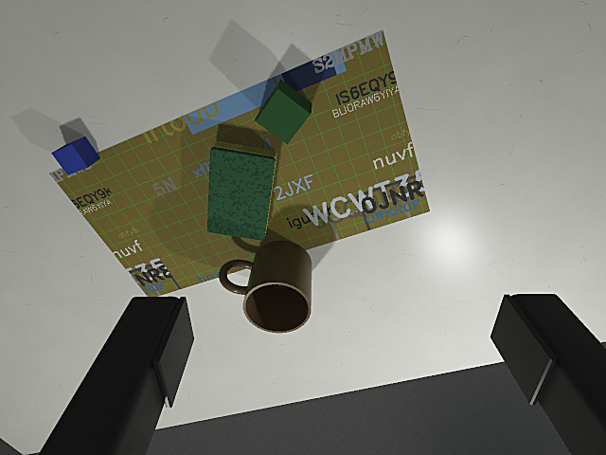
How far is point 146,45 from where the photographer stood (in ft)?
1.208

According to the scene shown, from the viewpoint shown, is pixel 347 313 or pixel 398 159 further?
pixel 347 313

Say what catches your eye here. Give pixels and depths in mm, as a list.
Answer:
- block (284, 112): 359 mm
- mug (275, 300): 496 mm
- sponge (240, 190): 418 mm

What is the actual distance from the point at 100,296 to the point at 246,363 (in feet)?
0.799

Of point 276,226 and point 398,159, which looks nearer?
point 398,159

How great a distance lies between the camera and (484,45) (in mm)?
359

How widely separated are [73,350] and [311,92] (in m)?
0.552

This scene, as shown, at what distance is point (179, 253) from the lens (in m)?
0.498

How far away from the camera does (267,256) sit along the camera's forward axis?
457 millimetres

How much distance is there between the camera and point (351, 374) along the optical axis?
61.6 centimetres

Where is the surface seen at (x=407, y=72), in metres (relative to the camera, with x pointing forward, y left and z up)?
(0.374, -0.104, 0.154)

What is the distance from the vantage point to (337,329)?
562mm

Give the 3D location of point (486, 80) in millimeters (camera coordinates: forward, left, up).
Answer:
(375, -183, 147)

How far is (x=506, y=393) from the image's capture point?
185.6 cm

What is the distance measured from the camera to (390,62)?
369 millimetres

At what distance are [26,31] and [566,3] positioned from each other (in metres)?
0.508

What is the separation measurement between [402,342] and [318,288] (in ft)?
0.546

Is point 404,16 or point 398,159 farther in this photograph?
point 398,159
